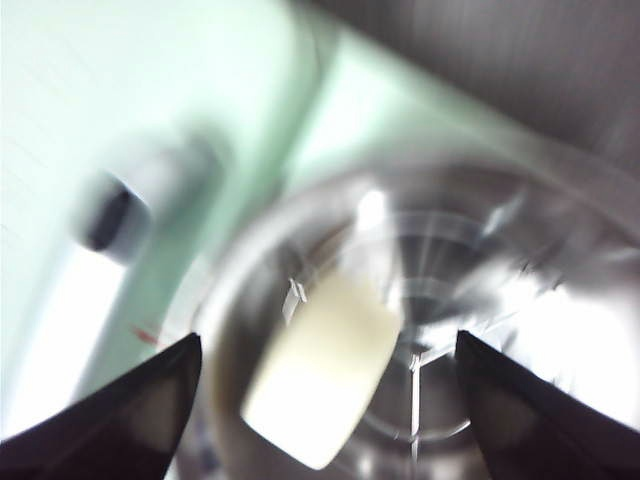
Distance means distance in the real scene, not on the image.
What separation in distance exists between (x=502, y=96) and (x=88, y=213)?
0.189 metres

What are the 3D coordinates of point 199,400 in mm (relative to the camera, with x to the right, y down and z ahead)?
(-42, 53, 148)

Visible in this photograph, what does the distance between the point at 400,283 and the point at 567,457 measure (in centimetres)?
10.8

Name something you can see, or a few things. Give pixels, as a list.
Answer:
- smooth cream bun (322, 372)

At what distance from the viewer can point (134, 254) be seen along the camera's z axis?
0.474ft

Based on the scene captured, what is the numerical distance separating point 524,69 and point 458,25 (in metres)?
0.038

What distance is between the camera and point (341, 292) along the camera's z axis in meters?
0.142

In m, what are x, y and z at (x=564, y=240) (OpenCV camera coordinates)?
(0.093, 0.001, 0.179)

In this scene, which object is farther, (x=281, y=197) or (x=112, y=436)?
(x=281, y=197)

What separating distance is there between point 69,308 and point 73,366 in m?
0.035

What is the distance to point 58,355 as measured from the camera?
0.157 metres

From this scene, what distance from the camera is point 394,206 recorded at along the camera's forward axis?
0.163 m

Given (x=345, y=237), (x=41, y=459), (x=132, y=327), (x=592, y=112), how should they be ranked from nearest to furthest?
(x=41, y=459) → (x=345, y=237) → (x=132, y=327) → (x=592, y=112)

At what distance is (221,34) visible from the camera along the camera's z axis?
167 millimetres

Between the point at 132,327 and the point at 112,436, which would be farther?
the point at 132,327

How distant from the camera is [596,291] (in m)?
0.182

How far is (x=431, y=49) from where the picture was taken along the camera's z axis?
0.222 m

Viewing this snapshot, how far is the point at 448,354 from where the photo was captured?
19.0cm
